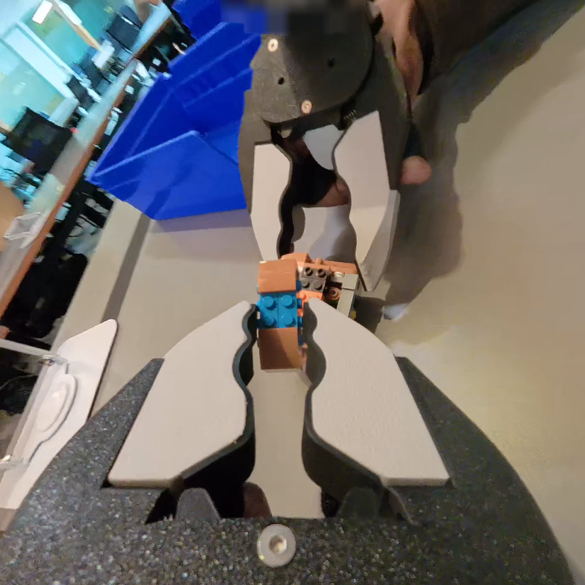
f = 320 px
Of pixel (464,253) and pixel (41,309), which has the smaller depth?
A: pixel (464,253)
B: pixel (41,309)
A
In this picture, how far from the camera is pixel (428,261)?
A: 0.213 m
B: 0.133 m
A
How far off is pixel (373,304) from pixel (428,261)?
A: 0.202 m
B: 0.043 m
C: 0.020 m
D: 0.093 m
B
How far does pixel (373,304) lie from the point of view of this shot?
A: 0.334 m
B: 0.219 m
B
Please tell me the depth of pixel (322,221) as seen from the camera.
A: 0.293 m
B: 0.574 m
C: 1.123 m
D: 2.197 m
A
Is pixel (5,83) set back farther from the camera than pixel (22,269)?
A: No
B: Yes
B
